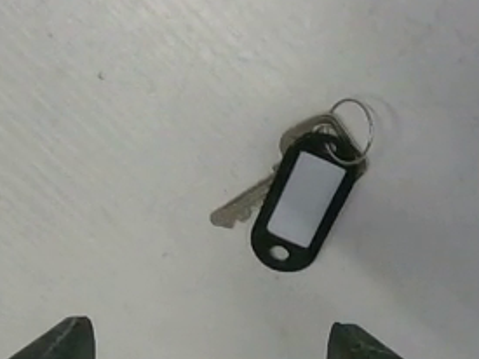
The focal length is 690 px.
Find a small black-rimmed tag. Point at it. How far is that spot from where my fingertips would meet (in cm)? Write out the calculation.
Where the fingertips would meet: pixel (209, 333), depth ≈ 14.9 cm
Small black-rimmed tag: pixel (314, 183), depth ≈ 20.4 cm
Ahead = object depth - fingertip depth = 20.4 - 14.9 = 5.5 cm
Right of the fingertips ≈ 3.0 cm
Down from the fingertips ≈ -3.7 cm
Distance = √(ahead² + right² + down²) = √(5.5² + 3.0² + (-3.7)²) = 7.3 cm
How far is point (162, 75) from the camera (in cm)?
20.3
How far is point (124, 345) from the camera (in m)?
0.26
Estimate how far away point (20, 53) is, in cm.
21.2
